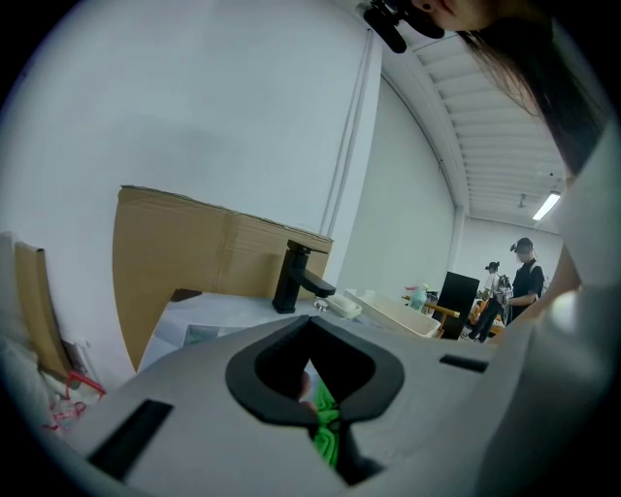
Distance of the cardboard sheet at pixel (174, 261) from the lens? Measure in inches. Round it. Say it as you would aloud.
ten inches
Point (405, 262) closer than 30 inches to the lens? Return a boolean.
false
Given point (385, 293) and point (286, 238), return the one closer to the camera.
point (286, 238)
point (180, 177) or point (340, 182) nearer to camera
point (180, 177)
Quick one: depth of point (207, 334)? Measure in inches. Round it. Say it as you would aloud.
eight inches
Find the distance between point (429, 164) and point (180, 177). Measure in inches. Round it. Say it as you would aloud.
ninety-two inches
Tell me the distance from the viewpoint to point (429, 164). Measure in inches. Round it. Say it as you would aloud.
fifty-six inches
